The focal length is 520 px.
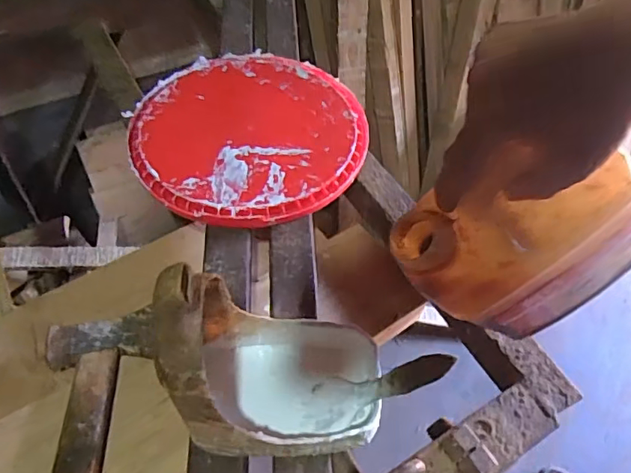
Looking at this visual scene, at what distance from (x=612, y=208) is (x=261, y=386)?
299mm

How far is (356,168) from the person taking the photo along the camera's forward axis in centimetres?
62.9

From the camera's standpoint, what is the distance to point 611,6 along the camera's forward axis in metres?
0.27

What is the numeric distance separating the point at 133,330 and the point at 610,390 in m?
1.30

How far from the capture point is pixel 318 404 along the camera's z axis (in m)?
0.43

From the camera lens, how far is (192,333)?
0.30 meters

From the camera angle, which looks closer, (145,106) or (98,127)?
(145,106)

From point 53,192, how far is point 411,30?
99.8 centimetres

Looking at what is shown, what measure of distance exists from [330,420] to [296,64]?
0.50 metres

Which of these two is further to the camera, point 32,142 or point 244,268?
point 32,142

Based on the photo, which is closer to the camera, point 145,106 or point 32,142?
point 145,106

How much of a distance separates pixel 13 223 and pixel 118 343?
0.96 m

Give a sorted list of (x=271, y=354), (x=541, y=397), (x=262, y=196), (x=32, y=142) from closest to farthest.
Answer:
(x=271, y=354)
(x=541, y=397)
(x=262, y=196)
(x=32, y=142)

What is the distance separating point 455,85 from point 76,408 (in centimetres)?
126.7

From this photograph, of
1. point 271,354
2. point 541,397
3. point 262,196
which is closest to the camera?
point 271,354

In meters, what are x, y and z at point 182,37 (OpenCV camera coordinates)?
(-0.294, -0.439, 1.145)

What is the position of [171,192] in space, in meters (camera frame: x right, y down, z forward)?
(-0.162, -0.050, 0.589)

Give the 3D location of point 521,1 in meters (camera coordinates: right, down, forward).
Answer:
(0.549, -0.624, 1.366)

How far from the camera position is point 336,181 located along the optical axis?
1.997 feet

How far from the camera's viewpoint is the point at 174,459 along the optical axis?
0.51 meters

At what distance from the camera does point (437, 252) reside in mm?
348

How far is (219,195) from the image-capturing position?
1.932 feet

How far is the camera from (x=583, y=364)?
4.630ft
